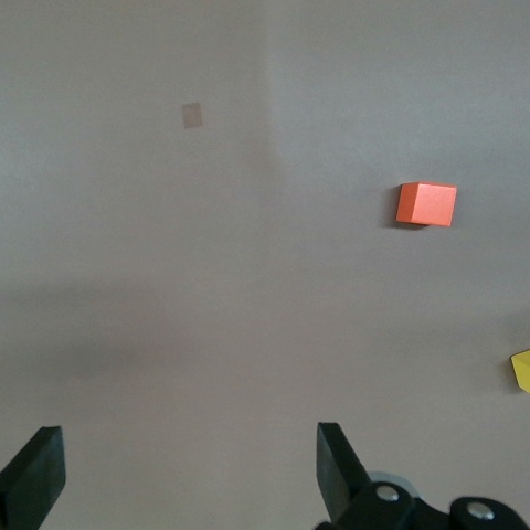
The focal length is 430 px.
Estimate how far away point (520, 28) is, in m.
0.527
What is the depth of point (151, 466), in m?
0.616
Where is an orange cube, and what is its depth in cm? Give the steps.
Pixel: (426, 203)
Edges: (424, 224), (429, 183)
Span in the image = √((429 − 424)² + (224 − 183)²) = 41 px
Physical span ≈ 5.0 cm
Distance from the camera = focal length × physical span ÷ span in the image = 430 × 5.0 ÷ 41 = 52.4 cm
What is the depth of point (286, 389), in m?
0.598
